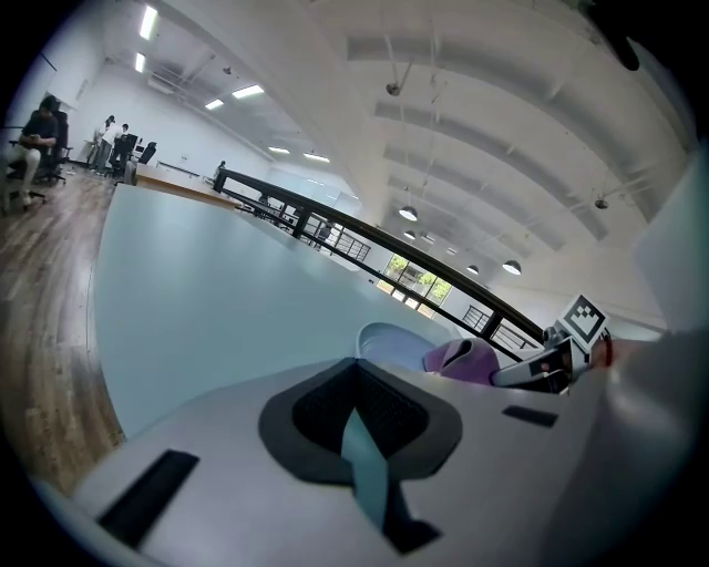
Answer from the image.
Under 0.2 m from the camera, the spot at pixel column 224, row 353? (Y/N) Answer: Y
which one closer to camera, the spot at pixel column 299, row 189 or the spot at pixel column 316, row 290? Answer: The spot at pixel column 316, row 290 is nearer.
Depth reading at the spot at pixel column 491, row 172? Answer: 2.76 m, roughly.
